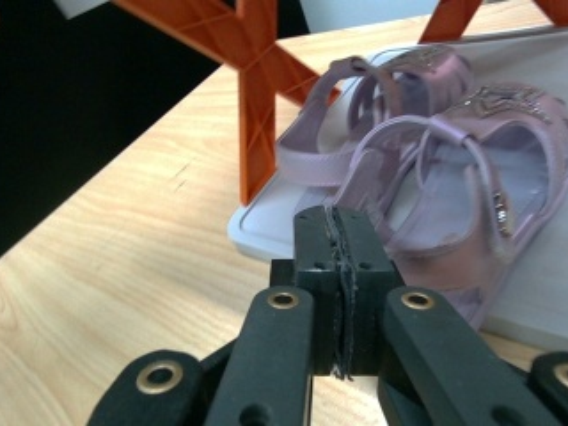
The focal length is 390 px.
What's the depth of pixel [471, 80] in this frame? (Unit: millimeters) 237 mm
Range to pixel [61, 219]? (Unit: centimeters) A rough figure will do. 42 cm
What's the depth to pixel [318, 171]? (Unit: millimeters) 187 mm
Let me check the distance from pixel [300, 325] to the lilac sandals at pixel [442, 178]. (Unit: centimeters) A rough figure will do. 18 cm
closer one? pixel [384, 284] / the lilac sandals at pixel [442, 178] Pixel [384, 284]
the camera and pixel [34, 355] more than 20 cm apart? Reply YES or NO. YES
